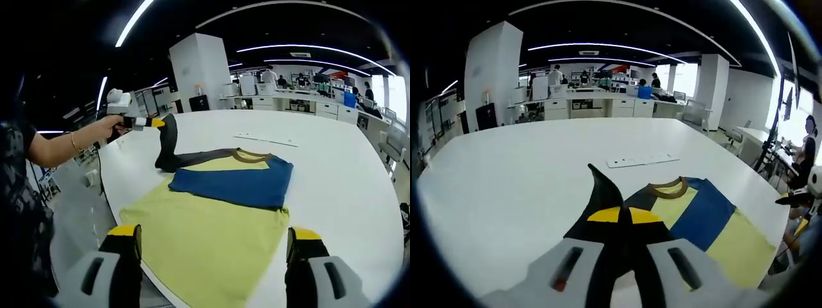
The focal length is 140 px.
Of the dark sleeve at 641,199 and the point at 694,107, the more distant from the viewpoint is the point at 694,107.
Between the collar at 668,188 and the thin white strip at 642,160, the one more in the foreground is the collar.
In this image, the depth of the point at 706,206 is roughly 12.0 inches.
Looking through the camera, the point at 637,75 is about 194.5 inches away.
Measured from the camera, the closer of the point at 544,218 and the point at 618,88 is the point at 544,218.
Of the point at 702,223 and the point at 627,157, the camera is farther from the point at 627,157.
